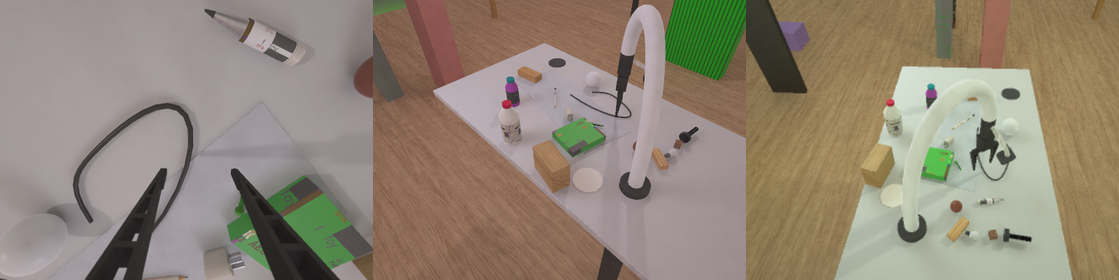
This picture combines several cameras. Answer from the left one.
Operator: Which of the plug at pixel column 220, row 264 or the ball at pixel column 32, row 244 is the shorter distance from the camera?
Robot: the ball
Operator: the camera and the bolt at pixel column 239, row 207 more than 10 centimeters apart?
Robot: yes
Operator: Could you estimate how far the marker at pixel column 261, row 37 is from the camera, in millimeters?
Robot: roughly 125 millimeters
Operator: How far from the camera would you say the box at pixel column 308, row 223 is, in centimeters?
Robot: roughly 18.7 centimeters
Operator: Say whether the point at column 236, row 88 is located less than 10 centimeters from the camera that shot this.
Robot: no
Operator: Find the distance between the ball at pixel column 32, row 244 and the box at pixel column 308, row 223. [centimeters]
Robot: roughly 32.2 centimeters
